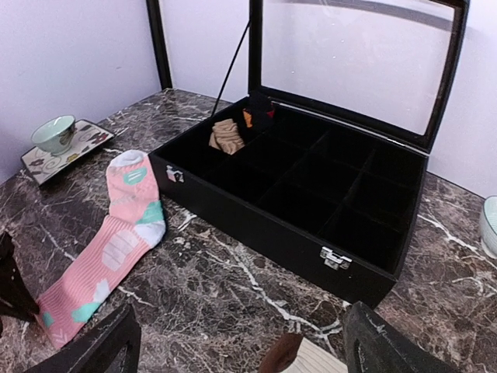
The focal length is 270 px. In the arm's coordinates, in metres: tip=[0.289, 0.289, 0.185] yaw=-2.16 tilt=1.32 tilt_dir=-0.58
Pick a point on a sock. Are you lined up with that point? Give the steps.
Sock: pixel (133, 227)
Going straight down, the gripper lands: below the image
Gap right in the image ~ -0.154 m
Gap up in the image ~ 0.191 m
Image right, in the arm's axes = (cos(yaw), sin(yaw)) = (cos(-2.16), sin(-2.16)) = (-0.556, -0.831)
Image up, in the arm's axes = (-sin(yaw), cos(yaw)) = (0.831, -0.556)
Move = gap right * image right + gap up * image up = -0.154 * (-0.556, -0.831) + 0.191 * (0.831, -0.556) = (0.244, 0.022) m
Target = tip + move = (0.289, 0.289) + (0.244, 0.022) = (0.533, 0.311) m
Length of the move = sqrt(0.244**2 + 0.022**2) = 0.245 m
Lined up (within 0.02 m)? 0.245 >= 0.02, so no
